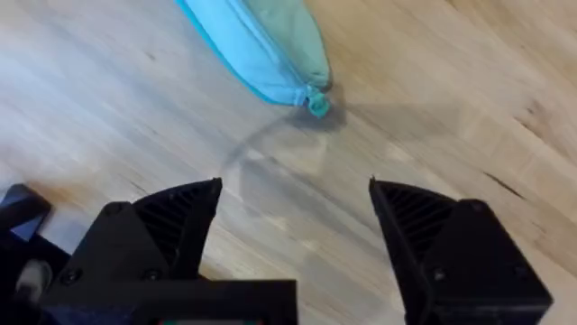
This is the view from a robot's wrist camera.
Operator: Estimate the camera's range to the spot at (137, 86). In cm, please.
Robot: ~33.8 centimeters.
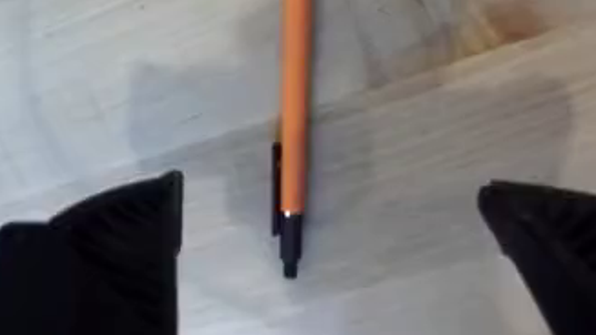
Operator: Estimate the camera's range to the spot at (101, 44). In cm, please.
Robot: ~29.1 centimeters.
